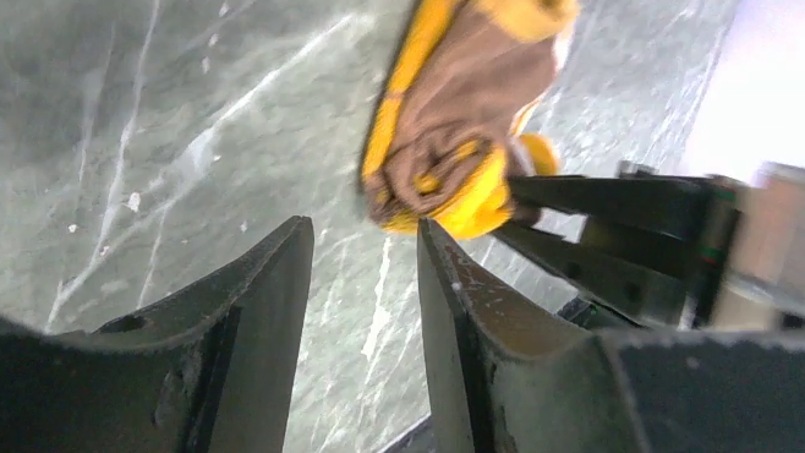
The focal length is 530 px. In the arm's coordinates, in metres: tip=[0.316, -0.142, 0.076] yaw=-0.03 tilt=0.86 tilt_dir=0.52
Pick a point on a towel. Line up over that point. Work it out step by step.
Towel: at (483, 52)
Where the gripper would land: (227, 142)
Offset right in the picture: about 0.120 m
Offset up in the picture: about 0.018 m
Picture right, in the arm's axes = (cos(yaw), sin(yaw)) = (cos(-0.03), sin(-0.03)) = (1.000, -0.030)
Picture up, in the arm's axes = (-sin(yaw), cos(yaw)) = (0.030, 1.000)
Move = offset right * picture right + offset up * picture up = 0.120 * (1.000, -0.030) + 0.018 * (0.030, 1.000) = (0.121, 0.014) m
Target = tip + move = (0.316, -0.142) + (0.121, 0.014) = (0.437, -0.128) m
Length of the move = sqrt(0.121^2 + 0.014^2) = 0.122 m
Lined up before moving (within 0.02 m)? 0.122 >= 0.02, so no
